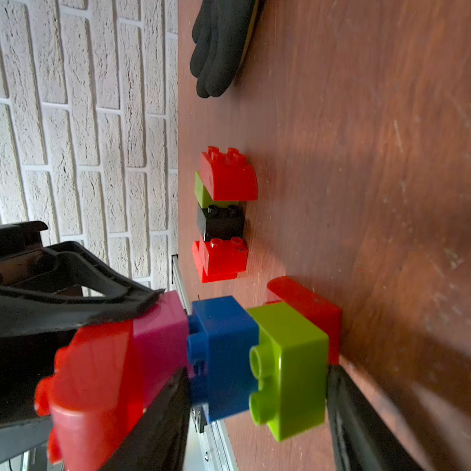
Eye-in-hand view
Q1. Along the approach vector, what's the offset from the TCP to the black glove, in centimeters? Roughly is fine.
A1. 14 cm.

Q2. Along the approach axis only, how far from the fingertips to the lego at (x=223, y=327), in centimeters? Roughly is fine.
A2. 1 cm.

Q3. What about the lime green brick at (x=289, y=355), within 0.7 cm of the jaw tips?
A3. No.

